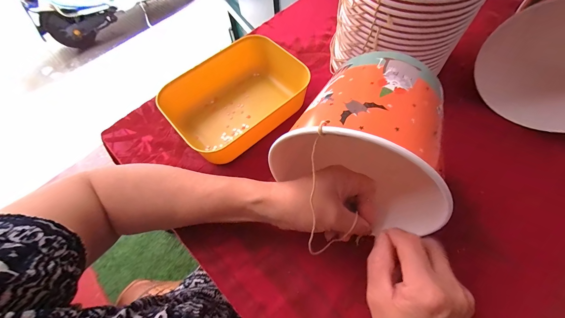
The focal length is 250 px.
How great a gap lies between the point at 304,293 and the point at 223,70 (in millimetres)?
327

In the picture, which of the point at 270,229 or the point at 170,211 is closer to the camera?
the point at 170,211

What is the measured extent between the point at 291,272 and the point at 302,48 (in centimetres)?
37.2

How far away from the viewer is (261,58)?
1.315 ft

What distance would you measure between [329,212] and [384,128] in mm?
97

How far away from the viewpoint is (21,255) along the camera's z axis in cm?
18.3

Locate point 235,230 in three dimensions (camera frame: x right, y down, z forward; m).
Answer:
(-0.059, 0.090, 0.309)

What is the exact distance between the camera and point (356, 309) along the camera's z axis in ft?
0.861

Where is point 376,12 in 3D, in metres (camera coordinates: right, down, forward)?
(0.106, -0.165, 0.279)

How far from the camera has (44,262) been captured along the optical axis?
192 mm

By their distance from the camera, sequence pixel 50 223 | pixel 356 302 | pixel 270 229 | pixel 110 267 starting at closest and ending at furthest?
pixel 50 223, pixel 356 302, pixel 270 229, pixel 110 267

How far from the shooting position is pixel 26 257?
0.184 meters

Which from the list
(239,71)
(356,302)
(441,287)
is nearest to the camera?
(441,287)

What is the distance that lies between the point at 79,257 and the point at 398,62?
0.347m

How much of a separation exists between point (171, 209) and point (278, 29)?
1.285 ft

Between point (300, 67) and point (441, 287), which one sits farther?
point (300, 67)

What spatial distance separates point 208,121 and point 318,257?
0.254 metres

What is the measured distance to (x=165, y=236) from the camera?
111.3cm

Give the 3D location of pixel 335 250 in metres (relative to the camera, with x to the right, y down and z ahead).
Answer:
(0.062, 0.106, 0.287)

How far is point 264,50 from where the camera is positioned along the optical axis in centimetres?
38.9

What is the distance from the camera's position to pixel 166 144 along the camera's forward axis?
0.372 m

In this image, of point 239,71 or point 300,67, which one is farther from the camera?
point 239,71

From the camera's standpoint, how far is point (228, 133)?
1.222ft
